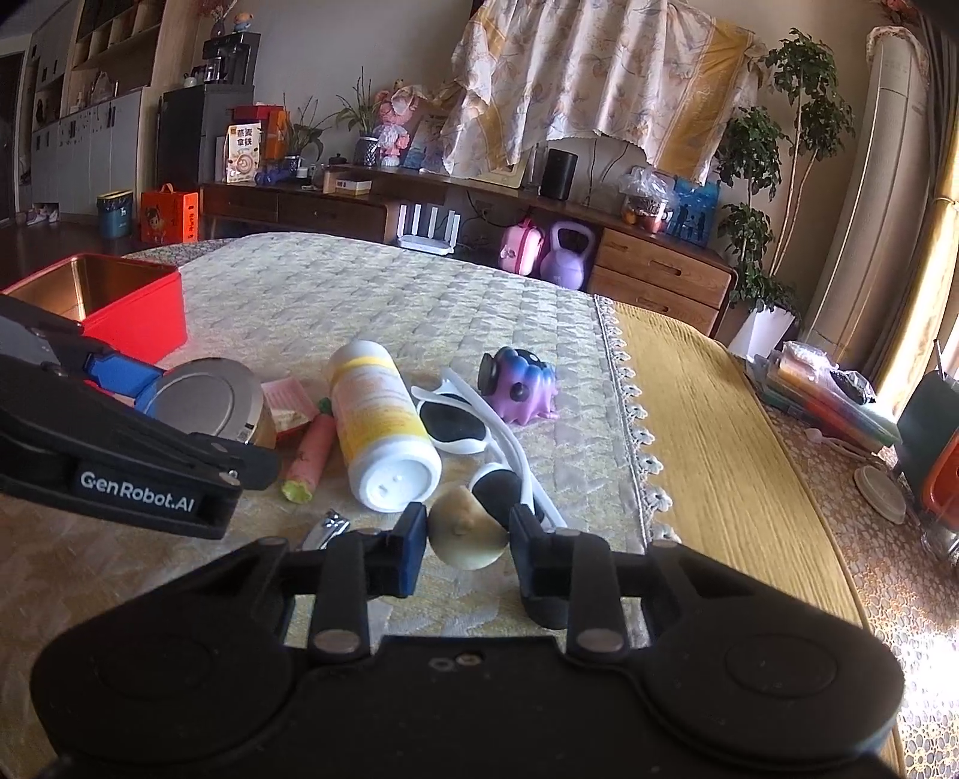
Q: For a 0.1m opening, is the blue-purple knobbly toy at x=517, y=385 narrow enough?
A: Yes.
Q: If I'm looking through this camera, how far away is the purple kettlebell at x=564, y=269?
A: 60.9in.
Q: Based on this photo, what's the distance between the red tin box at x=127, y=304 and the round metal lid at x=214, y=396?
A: 6.2in.
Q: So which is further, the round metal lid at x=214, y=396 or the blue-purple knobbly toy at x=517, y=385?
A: The blue-purple knobbly toy.
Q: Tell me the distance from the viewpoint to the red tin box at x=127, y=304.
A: 9.3in.
